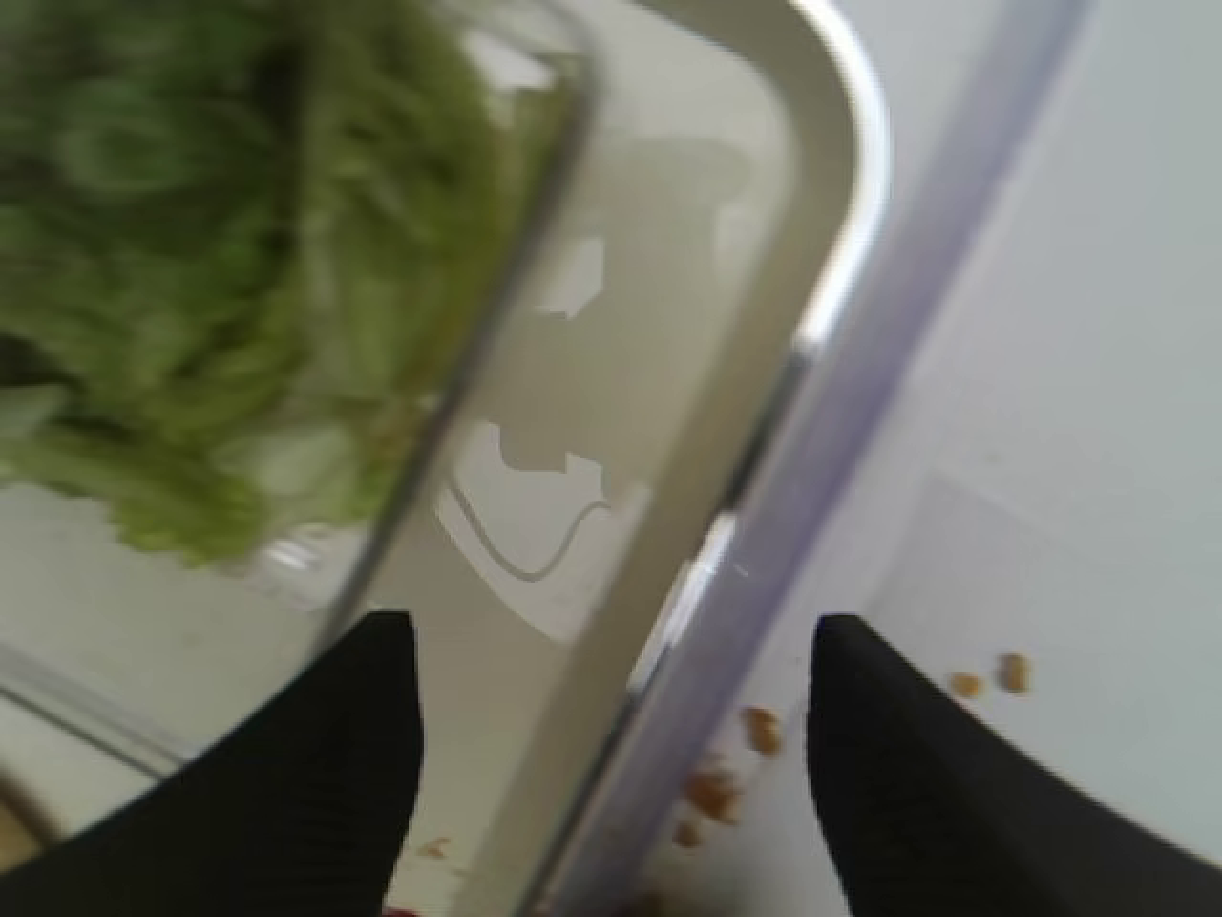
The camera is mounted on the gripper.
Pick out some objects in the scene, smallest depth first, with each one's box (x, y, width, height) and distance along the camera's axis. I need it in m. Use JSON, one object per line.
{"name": "green lettuce", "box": [0, 0, 523, 562], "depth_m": 0.154}
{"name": "brown crumb", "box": [997, 653, 34, 40], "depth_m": 0.192}
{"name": "brown crumb", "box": [947, 672, 38, 27], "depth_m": 0.193}
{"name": "clear plastic container", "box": [0, 0, 592, 774], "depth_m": 0.199}
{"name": "brown crumb", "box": [685, 770, 56, 55], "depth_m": 0.202}
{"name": "brown crumb", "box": [672, 820, 31, 30], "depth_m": 0.205}

